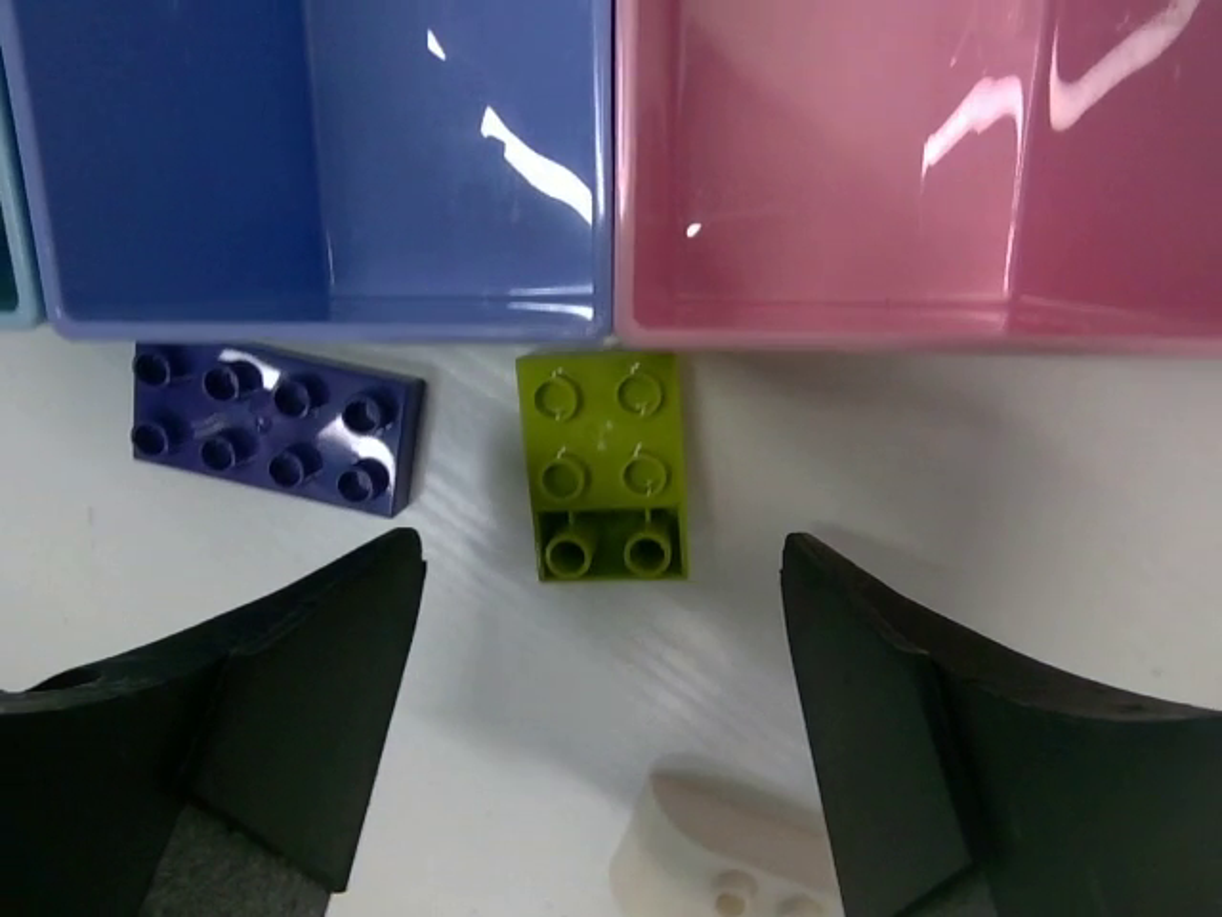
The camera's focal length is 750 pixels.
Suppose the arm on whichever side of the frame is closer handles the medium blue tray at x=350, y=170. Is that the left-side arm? yes
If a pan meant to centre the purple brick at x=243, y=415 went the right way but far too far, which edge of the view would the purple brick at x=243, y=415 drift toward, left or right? right
